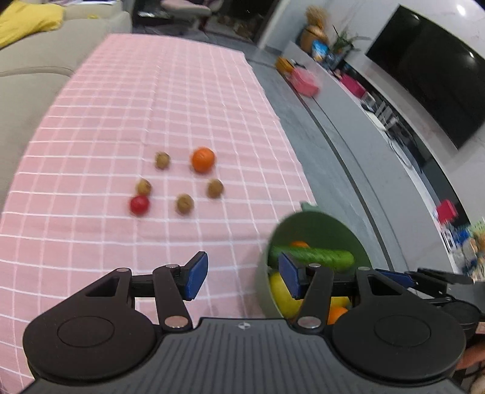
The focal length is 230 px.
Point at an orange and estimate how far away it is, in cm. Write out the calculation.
Position in the image: (202, 158)
Edge pixels: (198, 172), (207, 147)
Span in pixels = sqrt((207 - 198)^2 + (172 - 147)^2) = 27 px
True span: about 4.5 cm
Distance from the camera = focal length * true span / span in pixels = 230 * 4.5 / 27 = 38.3 cm
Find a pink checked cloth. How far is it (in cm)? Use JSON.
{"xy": [142, 96], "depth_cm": 44.9}
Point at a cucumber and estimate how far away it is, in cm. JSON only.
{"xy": [339, 260], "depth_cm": 29.9}
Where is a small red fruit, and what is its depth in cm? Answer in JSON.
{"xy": [140, 203], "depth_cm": 28.9}
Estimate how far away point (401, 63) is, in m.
1.197
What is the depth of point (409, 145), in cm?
136.0
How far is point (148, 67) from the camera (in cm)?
53.4
